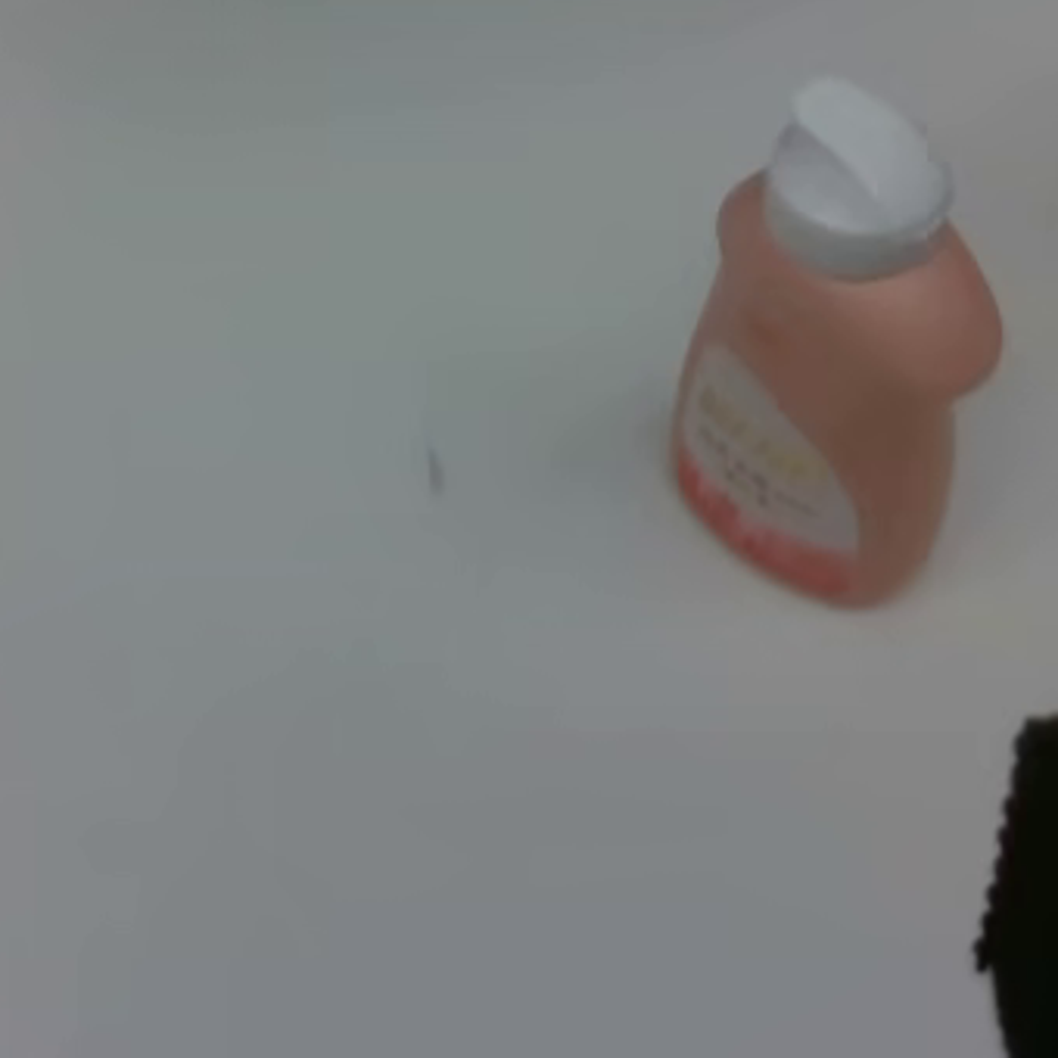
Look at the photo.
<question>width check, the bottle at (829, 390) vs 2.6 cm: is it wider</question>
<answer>yes</answer>
